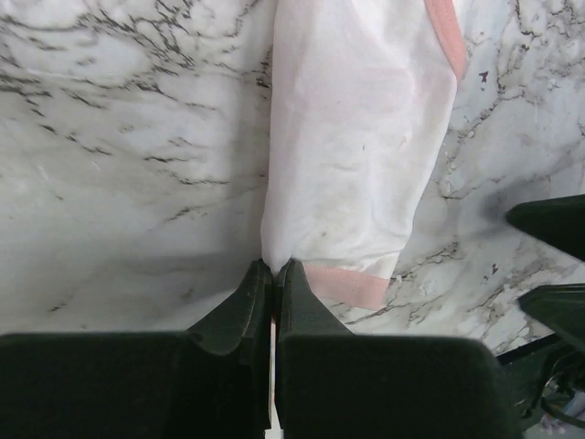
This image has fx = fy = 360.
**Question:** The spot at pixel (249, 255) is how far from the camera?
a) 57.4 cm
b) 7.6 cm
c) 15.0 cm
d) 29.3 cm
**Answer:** c

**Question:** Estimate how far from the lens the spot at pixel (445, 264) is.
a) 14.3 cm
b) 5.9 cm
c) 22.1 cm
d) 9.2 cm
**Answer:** c

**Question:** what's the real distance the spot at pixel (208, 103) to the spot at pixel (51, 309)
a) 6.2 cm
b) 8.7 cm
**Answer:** b

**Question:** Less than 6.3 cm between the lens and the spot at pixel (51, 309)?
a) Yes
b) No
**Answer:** b

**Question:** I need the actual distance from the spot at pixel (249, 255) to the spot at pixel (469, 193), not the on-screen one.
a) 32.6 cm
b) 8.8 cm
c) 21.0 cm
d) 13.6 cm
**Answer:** d

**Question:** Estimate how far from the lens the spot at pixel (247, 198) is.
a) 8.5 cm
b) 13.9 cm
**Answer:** b

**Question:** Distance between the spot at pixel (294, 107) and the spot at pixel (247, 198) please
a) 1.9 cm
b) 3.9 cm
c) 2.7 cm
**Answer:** b

